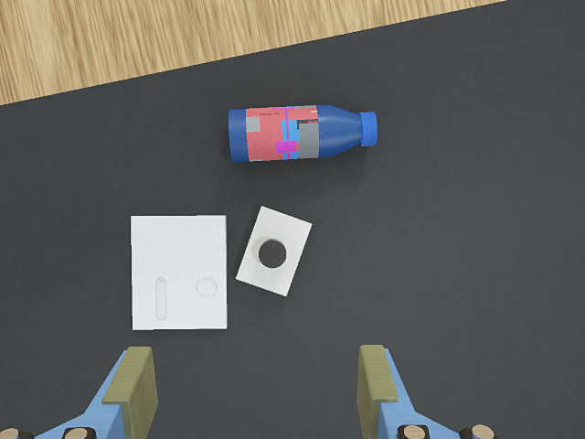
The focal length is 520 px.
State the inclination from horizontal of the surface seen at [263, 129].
3°.

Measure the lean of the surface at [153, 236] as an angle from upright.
90°.

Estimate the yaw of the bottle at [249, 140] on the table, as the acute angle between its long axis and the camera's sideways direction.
3°.

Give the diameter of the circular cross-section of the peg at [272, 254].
1 inch.

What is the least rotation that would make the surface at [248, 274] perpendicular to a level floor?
90°.

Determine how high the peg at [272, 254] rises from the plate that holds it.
1 inch.

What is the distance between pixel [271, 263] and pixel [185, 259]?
3 inches.

